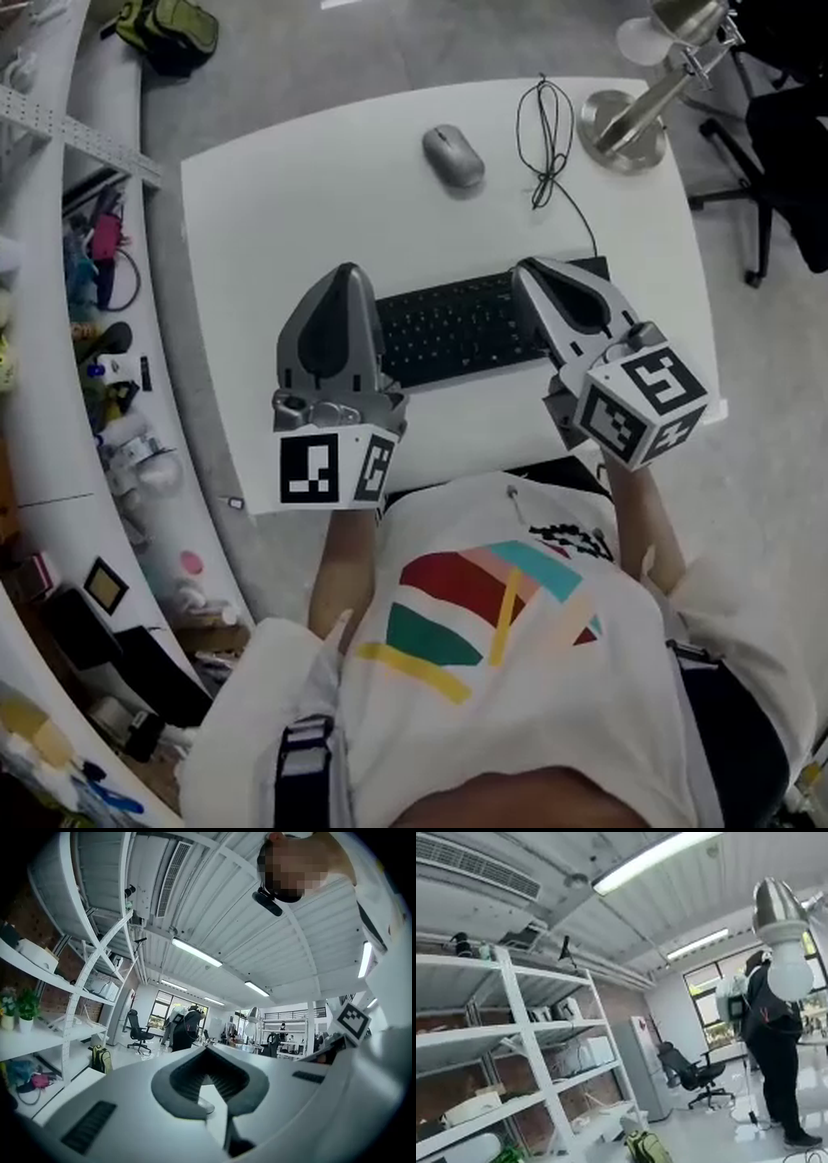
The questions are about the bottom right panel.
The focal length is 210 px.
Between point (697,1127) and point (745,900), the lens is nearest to point (697,1127).
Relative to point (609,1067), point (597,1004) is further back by 1.2 ft.
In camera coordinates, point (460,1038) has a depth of 2.9 ft.
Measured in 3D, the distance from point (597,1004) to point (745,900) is 10.6 ft.
